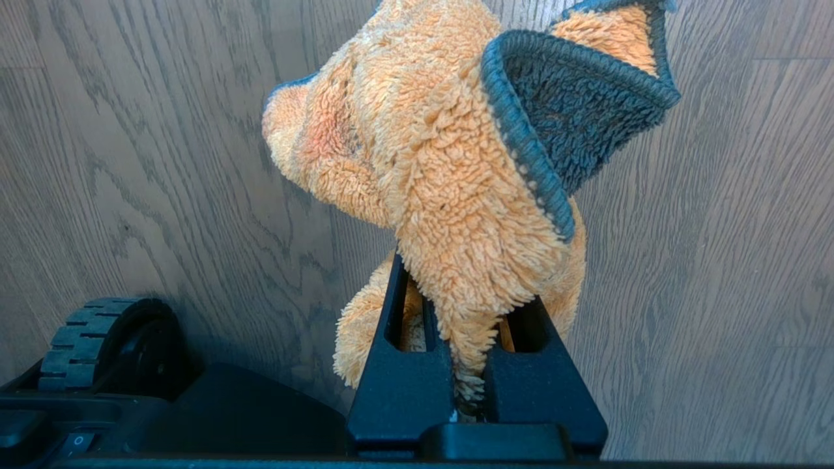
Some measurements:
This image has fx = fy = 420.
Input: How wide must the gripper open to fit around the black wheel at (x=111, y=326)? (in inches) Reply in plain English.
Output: The black wheel at (x=111, y=326) is roughly 3.0 inches across.
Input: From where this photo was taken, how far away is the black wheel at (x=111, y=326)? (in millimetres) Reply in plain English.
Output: The camera sees the black wheel at (x=111, y=326) at a depth of 399 millimetres.
